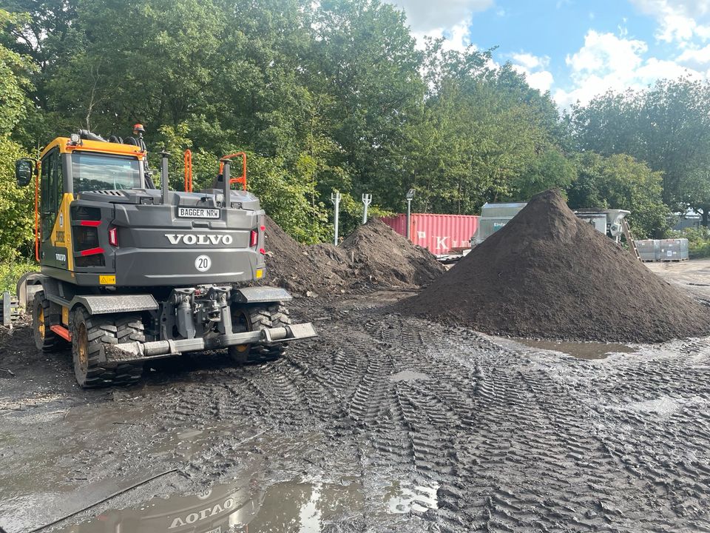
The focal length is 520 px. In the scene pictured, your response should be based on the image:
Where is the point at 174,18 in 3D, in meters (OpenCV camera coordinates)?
(-7.40, -10.12, 21.39)

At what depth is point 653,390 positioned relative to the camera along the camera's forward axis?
18.9 feet

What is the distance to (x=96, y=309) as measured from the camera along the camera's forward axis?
5277 millimetres

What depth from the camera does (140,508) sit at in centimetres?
337

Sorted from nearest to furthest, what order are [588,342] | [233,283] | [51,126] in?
[233,283] < [588,342] < [51,126]

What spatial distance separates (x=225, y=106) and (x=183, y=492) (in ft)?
69.5

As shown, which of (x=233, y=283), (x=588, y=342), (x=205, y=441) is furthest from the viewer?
(x=588, y=342)

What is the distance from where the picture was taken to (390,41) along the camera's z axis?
3147 centimetres

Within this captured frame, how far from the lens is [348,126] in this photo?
91.7 feet

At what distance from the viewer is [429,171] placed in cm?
2900

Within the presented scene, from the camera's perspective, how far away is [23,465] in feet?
13.1

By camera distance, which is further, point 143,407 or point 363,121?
point 363,121

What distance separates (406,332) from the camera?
8773 millimetres

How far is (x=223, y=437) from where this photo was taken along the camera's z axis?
4488mm

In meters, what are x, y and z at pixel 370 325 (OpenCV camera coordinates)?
(0.28, 1.05, 9.32)

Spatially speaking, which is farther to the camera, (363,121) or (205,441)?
(363,121)

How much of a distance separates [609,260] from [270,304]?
7.07 metres

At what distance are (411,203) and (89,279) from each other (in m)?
25.4

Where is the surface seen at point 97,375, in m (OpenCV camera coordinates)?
(-2.74, 1.16, 5.55)

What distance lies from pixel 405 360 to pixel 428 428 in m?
2.40

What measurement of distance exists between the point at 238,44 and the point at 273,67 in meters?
1.88

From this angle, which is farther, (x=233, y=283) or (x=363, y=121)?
(x=363, y=121)

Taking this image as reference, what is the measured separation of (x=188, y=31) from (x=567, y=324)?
19572 mm
